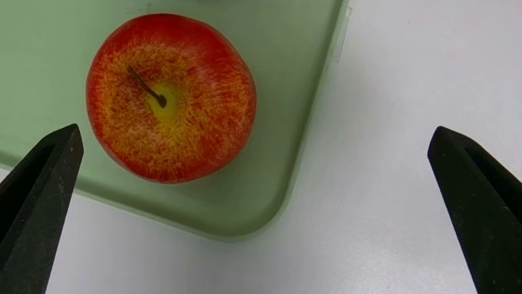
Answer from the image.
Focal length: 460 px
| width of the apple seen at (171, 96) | 7.4 cm. |
